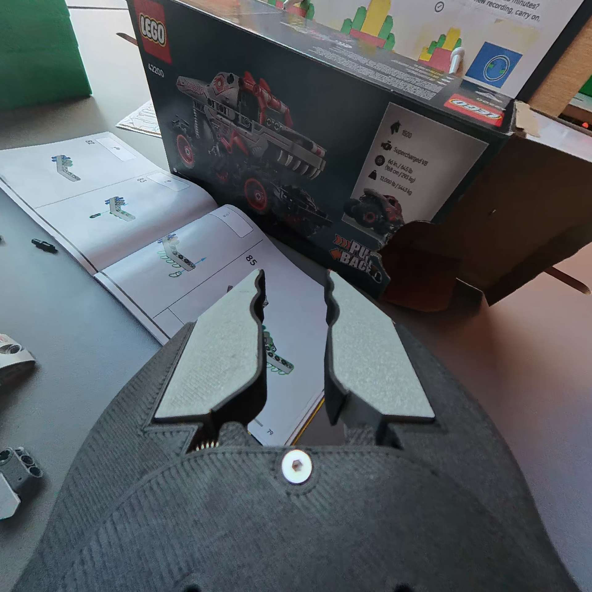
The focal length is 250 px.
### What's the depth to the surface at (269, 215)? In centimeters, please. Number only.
23.4

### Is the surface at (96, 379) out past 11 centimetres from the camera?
yep

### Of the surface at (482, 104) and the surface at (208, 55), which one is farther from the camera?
surface at (208, 55)

